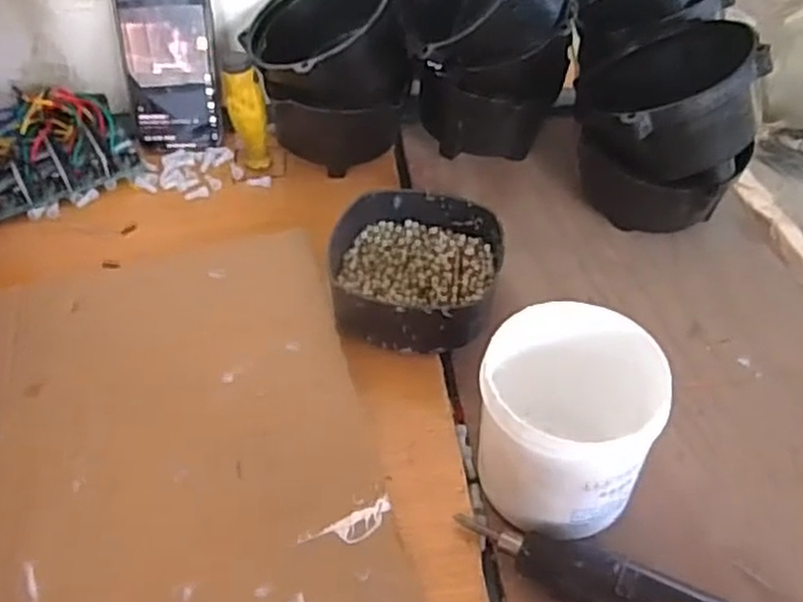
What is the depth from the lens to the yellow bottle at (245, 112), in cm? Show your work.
Edges: (232, 52), (265, 171)
Physical size parallel to the image plane ≈ 10.3 cm
Apparent size = √((265 − 232)² + (171 − 52)²) = 123 px
Focal length ≈ 750 px
Distance from the camera = focal length × physical size ÷ apparent size = 750 × 10.3 ÷ 123 = 62.8 cm
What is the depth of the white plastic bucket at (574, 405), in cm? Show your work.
Edges: (574, 301), (574, 539)
Physical size parallel to the image plane ≈ 13.0 cm
Apparent size = 539 − 301 = 238 px
Distance from the camera = focal length × physical size ÷ apparent size = 750 × 13.0 ÷ 238 = 41.0 cm
